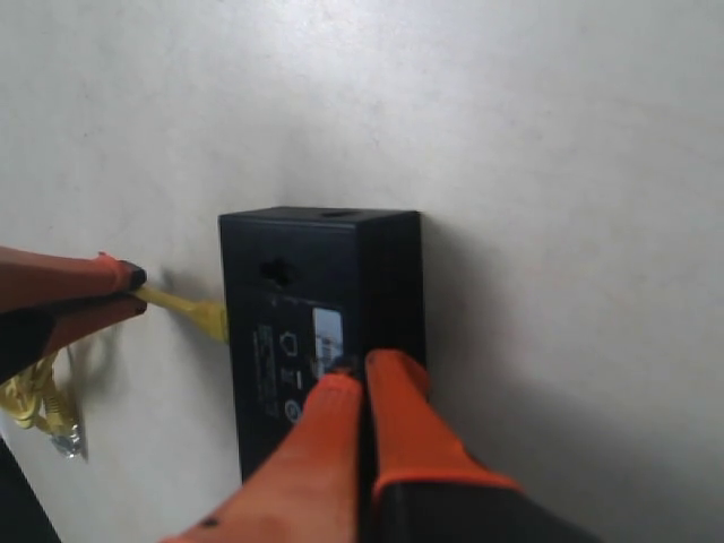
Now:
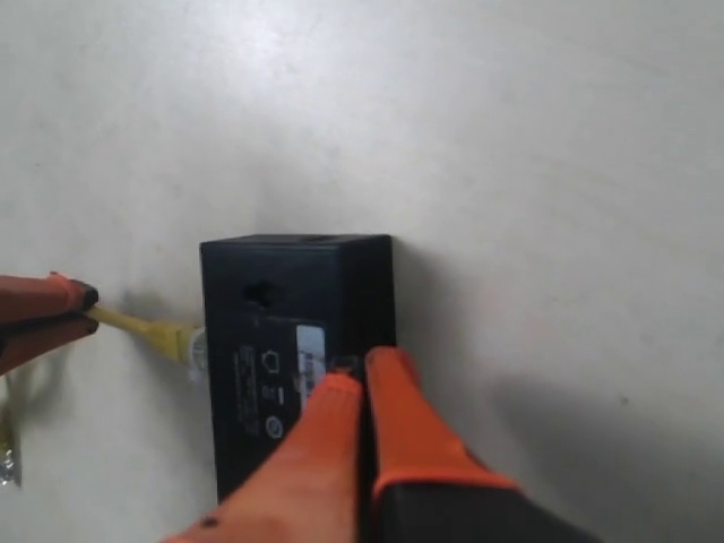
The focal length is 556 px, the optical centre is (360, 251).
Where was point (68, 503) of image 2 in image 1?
[126, 477]
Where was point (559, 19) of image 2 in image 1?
out of view
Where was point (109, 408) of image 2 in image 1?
[159, 386]
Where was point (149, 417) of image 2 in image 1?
[196, 397]
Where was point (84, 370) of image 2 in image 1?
[136, 346]
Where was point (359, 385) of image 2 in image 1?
on the gripper
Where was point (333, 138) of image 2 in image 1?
[374, 91]
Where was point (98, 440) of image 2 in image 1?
[151, 417]
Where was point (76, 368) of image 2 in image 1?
[129, 344]
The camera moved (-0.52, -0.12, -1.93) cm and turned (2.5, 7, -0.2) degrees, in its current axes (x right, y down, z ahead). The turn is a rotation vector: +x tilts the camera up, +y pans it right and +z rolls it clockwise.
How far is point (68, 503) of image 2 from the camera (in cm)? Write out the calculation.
In image 1: (126, 477)
Lens distortion: small
Corrected for the turn = (126, 477) rotated by (-2.5, -7, 0.2) degrees = (35, 520)
Parallax in x = 35 − 68 = -33 px
Pixels from centre = 35 − 360 = -325 px
Depth = (focal length × move right − pixels from centre × move ahead) / parallax = (556 × (-0.52) − (-325) × (-1.93)) / (-33) = (-289.12 − 627.25) / (-33) = -916.37 / (-33) = 27.8 cm
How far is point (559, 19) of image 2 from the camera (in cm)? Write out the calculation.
In image 1: out of view, so can't triangulate
Depth ≈ 11.4 cm
